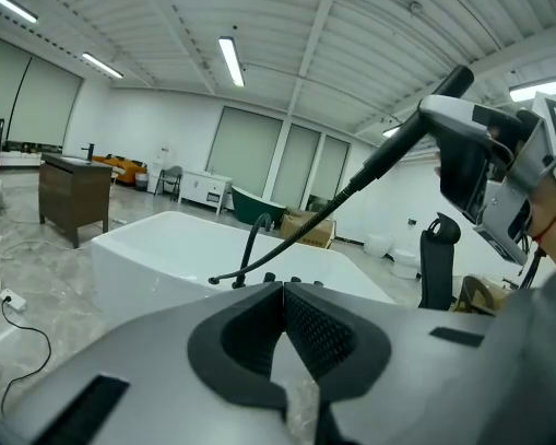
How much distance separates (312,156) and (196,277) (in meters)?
3.890

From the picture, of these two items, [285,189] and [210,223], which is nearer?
[210,223]

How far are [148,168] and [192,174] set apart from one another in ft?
5.639

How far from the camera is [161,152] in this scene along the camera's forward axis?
3.255m

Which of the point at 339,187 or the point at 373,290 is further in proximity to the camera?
the point at 339,187

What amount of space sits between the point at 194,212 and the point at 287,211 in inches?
75.07

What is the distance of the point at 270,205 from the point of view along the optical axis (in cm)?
332.5

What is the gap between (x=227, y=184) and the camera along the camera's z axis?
3.496 m

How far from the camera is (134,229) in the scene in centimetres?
73.9

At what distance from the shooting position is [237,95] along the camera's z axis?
10.259 feet

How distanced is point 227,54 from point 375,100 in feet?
8.143

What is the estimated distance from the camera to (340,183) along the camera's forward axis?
3.941 metres

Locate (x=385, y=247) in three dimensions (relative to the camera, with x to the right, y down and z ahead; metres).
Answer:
(2.411, 0.620, 3.351)

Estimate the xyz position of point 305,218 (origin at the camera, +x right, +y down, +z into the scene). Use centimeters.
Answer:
(50.6, -7.7, 303.5)

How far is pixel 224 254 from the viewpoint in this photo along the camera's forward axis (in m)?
1.192

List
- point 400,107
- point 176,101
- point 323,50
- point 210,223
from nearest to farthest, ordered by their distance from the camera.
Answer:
1. point 210,223
2. point 323,50
3. point 400,107
4. point 176,101

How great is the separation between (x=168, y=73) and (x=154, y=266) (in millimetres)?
4585

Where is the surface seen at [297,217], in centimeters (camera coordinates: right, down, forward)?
(39.4, -10.6, 329.5)

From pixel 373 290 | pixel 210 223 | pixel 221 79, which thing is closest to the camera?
pixel 373 290

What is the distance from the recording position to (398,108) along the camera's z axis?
195.8 cm

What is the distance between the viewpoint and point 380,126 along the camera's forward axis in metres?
2.831

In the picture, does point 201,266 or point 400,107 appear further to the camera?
point 400,107

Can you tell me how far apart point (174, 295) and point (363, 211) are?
4430mm
